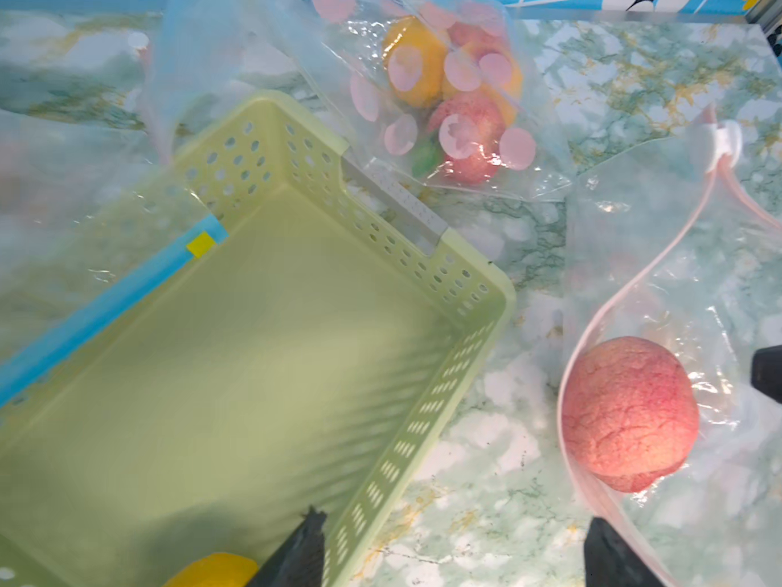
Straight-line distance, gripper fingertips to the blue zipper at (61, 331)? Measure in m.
0.245 m.

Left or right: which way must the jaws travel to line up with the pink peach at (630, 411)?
Right.

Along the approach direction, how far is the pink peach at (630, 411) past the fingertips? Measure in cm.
12.2 cm.

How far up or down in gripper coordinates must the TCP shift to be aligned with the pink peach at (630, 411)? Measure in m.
Down by 0.062 m.

